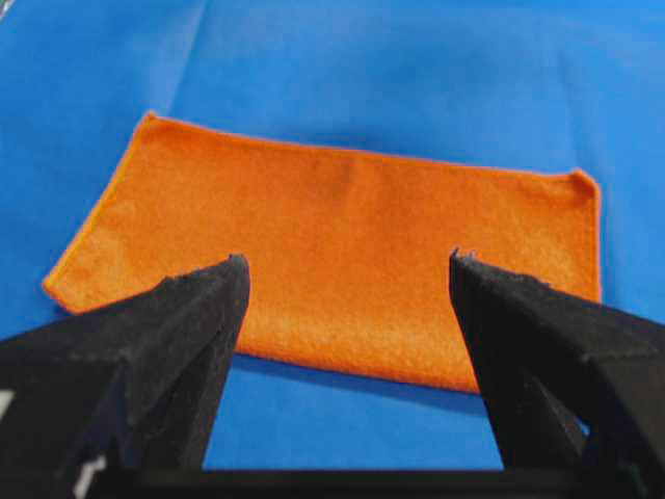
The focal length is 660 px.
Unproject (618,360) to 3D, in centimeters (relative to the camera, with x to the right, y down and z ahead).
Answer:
(4.2, 1.6, 9.3)

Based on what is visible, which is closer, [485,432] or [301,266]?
[485,432]

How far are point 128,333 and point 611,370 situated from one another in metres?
0.071

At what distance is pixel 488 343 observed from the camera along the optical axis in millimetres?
141

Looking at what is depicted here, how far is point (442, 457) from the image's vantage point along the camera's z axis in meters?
0.313

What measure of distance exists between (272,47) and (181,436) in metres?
0.421

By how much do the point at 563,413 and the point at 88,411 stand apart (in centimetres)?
8.8

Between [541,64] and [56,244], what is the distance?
35.7 centimetres

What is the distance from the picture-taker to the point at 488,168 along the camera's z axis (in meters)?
0.418

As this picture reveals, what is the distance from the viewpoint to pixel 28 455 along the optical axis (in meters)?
0.087

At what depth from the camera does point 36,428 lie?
0.089 m

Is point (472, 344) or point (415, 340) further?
point (415, 340)

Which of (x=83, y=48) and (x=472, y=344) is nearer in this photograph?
(x=472, y=344)

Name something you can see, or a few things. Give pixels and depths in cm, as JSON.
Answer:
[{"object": "blue table cloth", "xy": [364, 62], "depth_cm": 48.9}, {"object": "towel", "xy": [343, 265], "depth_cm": 37.6}]

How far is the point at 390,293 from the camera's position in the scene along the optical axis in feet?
1.184

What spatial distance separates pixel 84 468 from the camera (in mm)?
85

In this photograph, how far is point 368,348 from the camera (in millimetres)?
339

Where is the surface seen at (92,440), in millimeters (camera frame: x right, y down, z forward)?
(-31, 26, 89)
